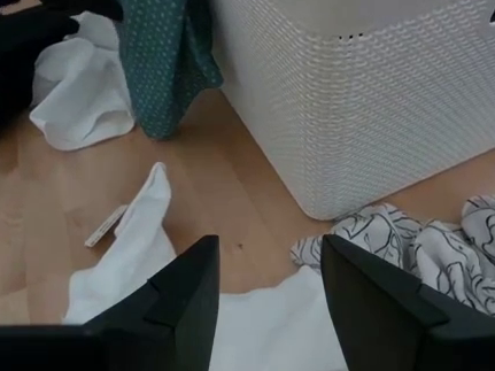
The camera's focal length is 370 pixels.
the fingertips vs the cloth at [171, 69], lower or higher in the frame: lower
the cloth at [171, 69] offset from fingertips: left: 0.07 m, then up: 0.04 m, then forward: 0.26 m
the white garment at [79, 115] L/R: left
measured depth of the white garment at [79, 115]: 0.44 m
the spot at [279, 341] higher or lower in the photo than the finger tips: lower
